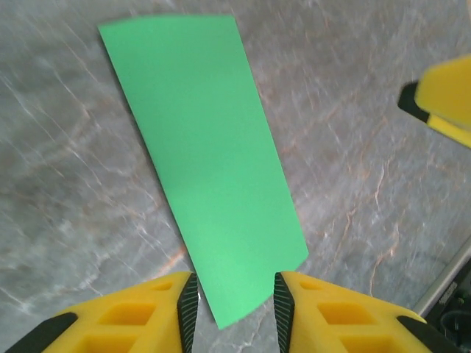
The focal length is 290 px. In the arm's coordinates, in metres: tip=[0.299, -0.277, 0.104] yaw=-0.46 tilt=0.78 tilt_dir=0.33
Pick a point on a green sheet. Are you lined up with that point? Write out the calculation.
Green sheet: pixel (182, 68)
Spot straight below the gripper: (150, 247)
Error right in the image ≈ 0.018 m
Error up in the image ≈ 0.110 m
Image right, in the arm's axes = (cos(yaw), sin(yaw)) = (cos(-0.46), sin(-0.46)) = (0.896, -0.444)
Image up, in the arm's axes = (-sin(yaw), cos(yaw)) = (0.444, 0.896)
Move = error right × image right + error up × image up = 0.018 × (0.896, -0.444) + 0.110 × (0.444, 0.896) = (0.065, 0.091) m
New position = tip + move = (0.299, -0.277) + (0.065, 0.091) = (0.364, -0.186) m
Distance to move = √(0.065² + 0.091²) = 0.112 m
Lined up (within 0.02 m)? 0.112 ≥ 0.02, so no
